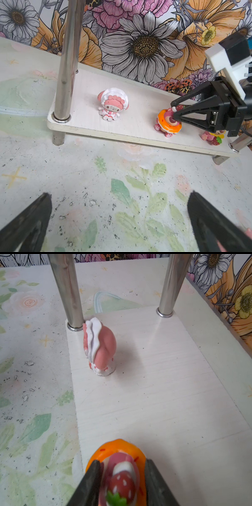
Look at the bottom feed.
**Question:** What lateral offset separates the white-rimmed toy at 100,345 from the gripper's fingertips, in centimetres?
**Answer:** My estimate is 2.0 cm to the left.

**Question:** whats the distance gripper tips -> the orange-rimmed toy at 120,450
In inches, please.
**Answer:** Around 0.6 in to the orange-rimmed toy at 120,450.

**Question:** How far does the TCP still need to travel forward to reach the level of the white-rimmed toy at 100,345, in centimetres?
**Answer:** Around 8.6 cm forward.

